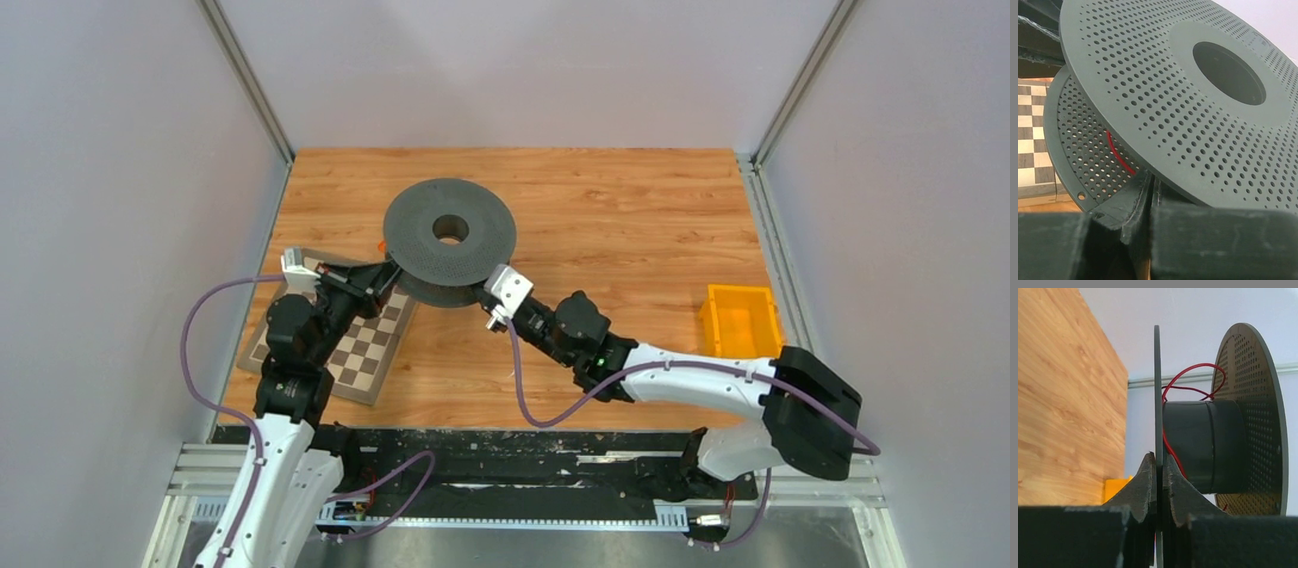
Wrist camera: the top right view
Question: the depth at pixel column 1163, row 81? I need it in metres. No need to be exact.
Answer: about 0.11 m

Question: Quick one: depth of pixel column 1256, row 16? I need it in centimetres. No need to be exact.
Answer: about 63 cm

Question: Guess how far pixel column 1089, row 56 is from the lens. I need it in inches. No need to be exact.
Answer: about 4 in

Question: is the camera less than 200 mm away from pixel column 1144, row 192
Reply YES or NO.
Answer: YES

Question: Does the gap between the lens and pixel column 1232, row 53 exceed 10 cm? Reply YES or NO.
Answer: YES

